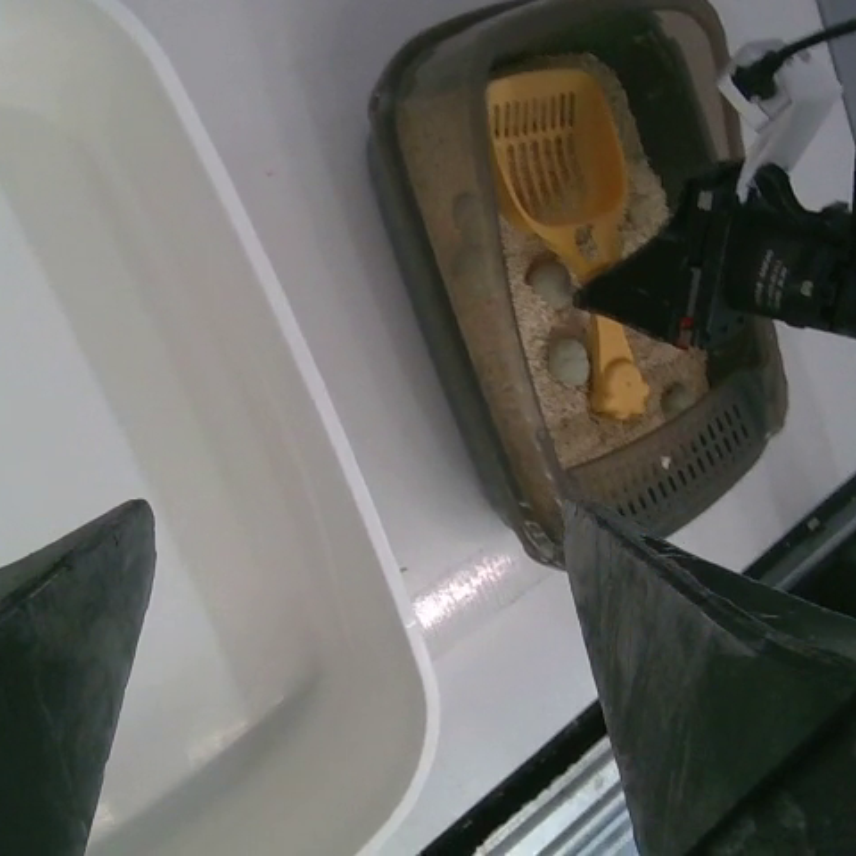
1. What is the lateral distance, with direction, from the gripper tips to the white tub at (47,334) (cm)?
Left 16.7 cm.
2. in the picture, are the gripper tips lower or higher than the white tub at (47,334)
Lower.
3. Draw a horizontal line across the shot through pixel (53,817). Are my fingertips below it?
No.
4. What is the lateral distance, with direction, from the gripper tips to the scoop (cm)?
Right 14.7 cm.
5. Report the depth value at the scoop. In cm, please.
Around 50.3 cm.
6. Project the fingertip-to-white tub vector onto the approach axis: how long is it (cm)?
Around 19.4 cm.
